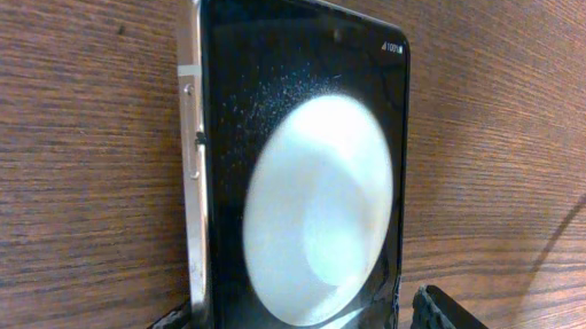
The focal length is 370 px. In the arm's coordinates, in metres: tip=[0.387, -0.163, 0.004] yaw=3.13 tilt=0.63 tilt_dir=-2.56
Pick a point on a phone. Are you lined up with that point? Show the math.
Phone: at (294, 65)
Where the gripper would land if lowered vertically: (324, 303)
Error right in the picture ≈ -0.011 m
Error up in the picture ≈ 0.058 m
Picture right, in the arm's axes = (cos(yaw), sin(yaw)) = (cos(3.13), sin(3.13)) = (-1.000, 0.012)
Picture up, in the arm's axes = (-sin(yaw), cos(yaw)) = (-0.012, -1.000)
Move = error right * picture right + error up * picture up = -0.011 * (-1.000, 0.012) + 0.058 * (-0.012, -1.000) = (0.010, -0.058) m
Target = tip + move = (0.387, -0.163) + (0.010, -0.058) = (0.397, -0.221) m
Length of the move = sqrt(0.010^2 + (-0.058)^2) = 0.059 m
Lined up (within 0.02 m)? 0.059 >= 0.02, so no
